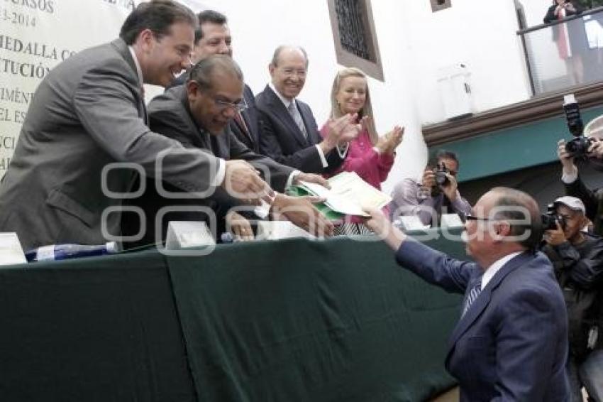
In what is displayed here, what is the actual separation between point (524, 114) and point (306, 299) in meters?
8.78

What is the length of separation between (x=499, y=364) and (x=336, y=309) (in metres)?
0.75

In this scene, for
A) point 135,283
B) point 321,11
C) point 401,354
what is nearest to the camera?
point 135,283

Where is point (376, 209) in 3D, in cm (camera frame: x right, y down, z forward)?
(29, 3, 303)

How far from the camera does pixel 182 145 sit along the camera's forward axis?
7.92 ft

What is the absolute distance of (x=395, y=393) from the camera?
3.22m

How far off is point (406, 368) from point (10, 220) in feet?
6.11

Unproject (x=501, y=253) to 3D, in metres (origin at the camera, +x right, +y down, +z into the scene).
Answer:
(0.67, 0.18, 2.64)

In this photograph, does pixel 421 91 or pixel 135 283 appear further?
pixel 421 91

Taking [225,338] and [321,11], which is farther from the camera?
[321,11]

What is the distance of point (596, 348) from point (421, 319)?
1.25 metres

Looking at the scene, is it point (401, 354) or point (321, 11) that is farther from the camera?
point (321, 11)

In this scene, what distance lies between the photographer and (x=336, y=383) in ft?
9.15

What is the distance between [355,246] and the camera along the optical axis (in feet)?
10.4

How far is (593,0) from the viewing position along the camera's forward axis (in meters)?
13.8

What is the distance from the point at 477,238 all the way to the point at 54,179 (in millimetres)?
1381

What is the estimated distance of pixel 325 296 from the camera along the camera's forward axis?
286 centimetres

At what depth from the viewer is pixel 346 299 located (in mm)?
3002

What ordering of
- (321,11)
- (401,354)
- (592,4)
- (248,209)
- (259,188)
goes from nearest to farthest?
1. (259,188)
2. (248,209)
3. (401,354)
4. (321,11)
5. (592,4)

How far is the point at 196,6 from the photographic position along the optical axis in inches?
210

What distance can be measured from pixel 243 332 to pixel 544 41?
31.5ft

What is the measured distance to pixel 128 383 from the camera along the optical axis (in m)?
1.87

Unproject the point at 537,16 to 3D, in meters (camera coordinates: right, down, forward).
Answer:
(3.96, -3.09, 13.25)
